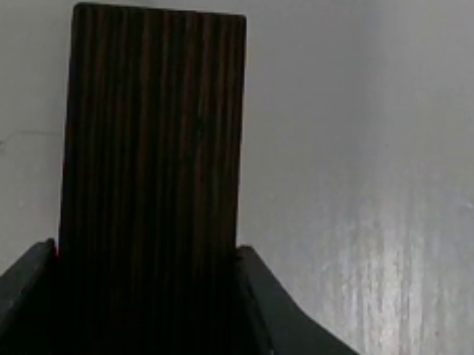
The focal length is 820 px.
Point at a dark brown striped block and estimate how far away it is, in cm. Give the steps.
Position in the image: (149, 197)
Edge pixels: (64, 180), (237, 190)
Apparent span = sqrt((237 - 64)**2 + (190 - 180)**2) = 173 px
Real span ~ 2.9 cm
Depth = focal length * real span / apparent span = 820 * 2.9 / 173 = 13.7 cm
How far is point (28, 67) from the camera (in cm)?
22.6
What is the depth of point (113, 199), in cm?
13.6
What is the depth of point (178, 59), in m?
0.138
